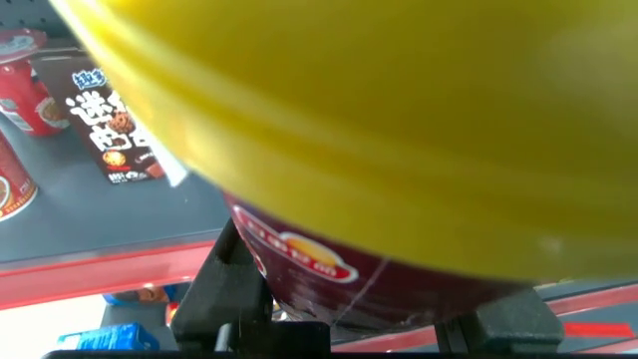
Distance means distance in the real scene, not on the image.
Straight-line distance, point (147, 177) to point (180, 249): 100 mm.
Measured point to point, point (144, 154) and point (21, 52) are 176 mm apart.
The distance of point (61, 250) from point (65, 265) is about 15 mm.
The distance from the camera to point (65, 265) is 301 mm.
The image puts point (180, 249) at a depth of 314 mm.
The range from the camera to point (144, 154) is 338 mm.
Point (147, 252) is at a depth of 310 mm.
